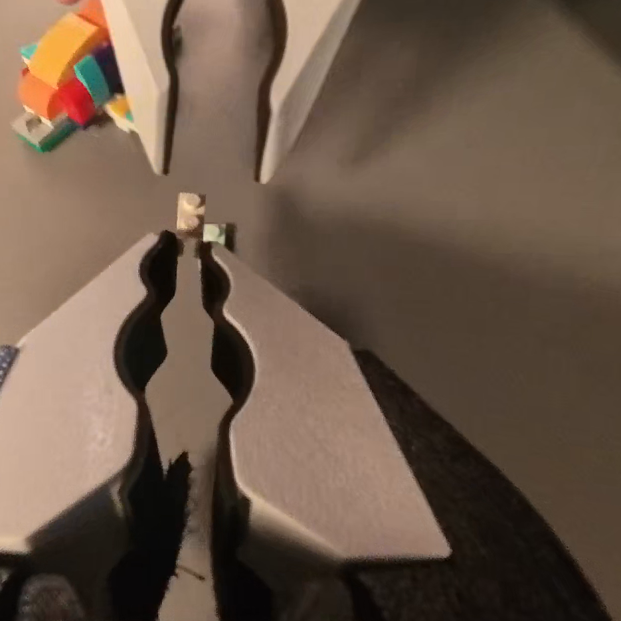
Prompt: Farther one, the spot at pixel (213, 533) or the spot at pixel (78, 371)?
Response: the spot at pixel (213, 533)

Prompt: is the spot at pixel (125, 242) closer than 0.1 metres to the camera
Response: no

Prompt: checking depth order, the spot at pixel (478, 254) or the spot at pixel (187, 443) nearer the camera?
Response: the spot at pixel (187, 443)

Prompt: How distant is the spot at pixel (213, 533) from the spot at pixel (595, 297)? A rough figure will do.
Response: 0.13 metres

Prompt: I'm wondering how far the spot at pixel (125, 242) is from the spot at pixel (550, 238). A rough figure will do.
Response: 0.14 metres

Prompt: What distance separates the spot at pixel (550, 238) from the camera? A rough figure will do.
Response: 0.19 metres

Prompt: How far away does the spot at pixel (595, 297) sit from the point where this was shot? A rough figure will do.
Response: 0.18 metres

